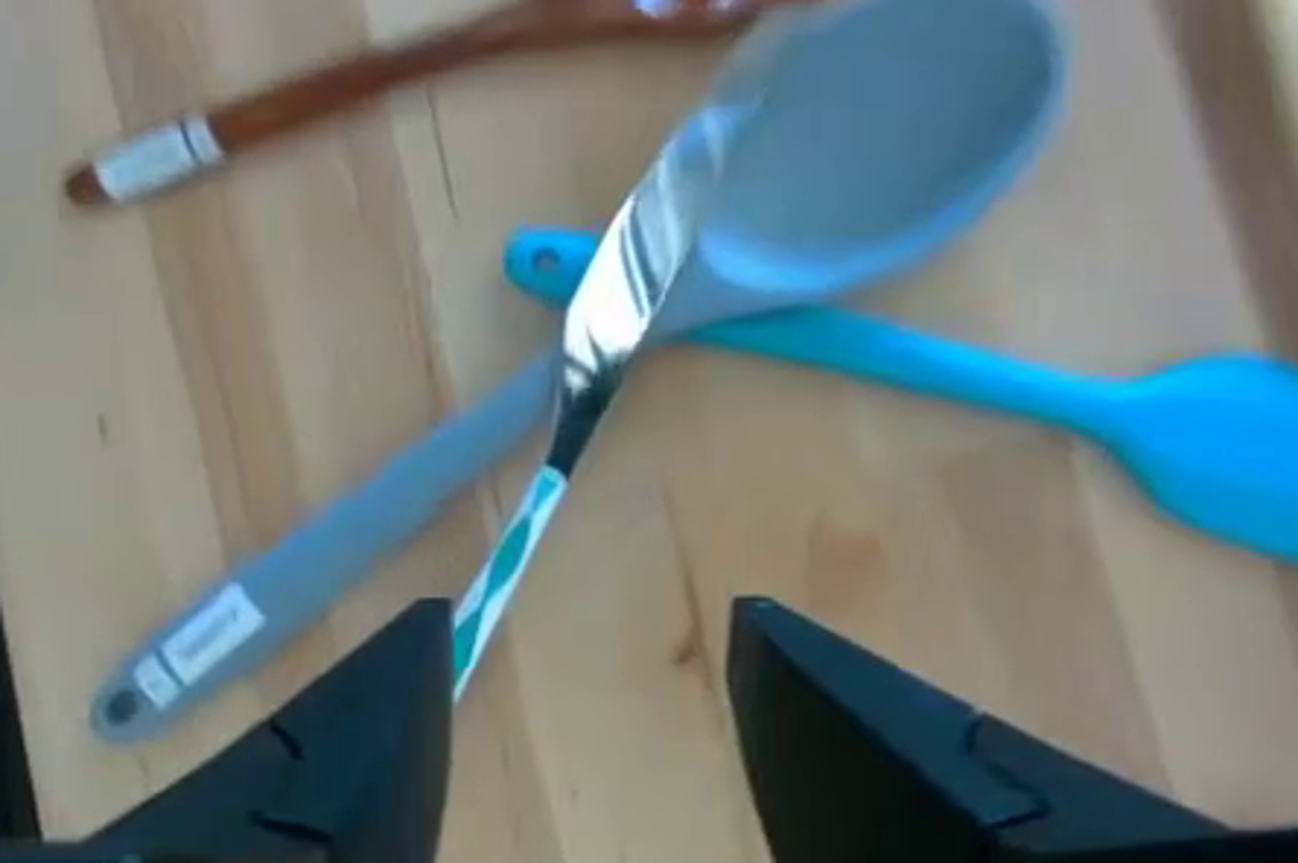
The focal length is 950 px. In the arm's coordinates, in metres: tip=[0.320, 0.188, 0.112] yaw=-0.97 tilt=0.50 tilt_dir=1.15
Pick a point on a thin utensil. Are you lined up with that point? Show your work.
Thin utensil: at (1273, 453)
Where the gripper would land: (706, 596)
Offset right in the picture ≈ 0.117 m
Offset up in the picture ≈ 0.030 m
Picture right, in the arm's axes = (cos(yaw), sin(yaw)) = (cos(-0.97), sin(-0.97)) = (0.565, -0.825)
Picture up, in the arm's axes = (-sin(yaw), cos(yaw)) = (0.825, 0.565)
Move = offset right · picture right + offset up · picture up = 0.117 · (0.565, -0.825) + 0.030 · (0.825, 0.565) = (0.091, -0.080) m
New position = tip + move = (0.320, 0.188) + (0.091, -0.080) = (0.411, 0.108) m
Length of the move = √(0.091² + (-0.080)²) = 0.121 m
Lined up (within 0.02 m)? 0.121 ≥ 0.02, so no
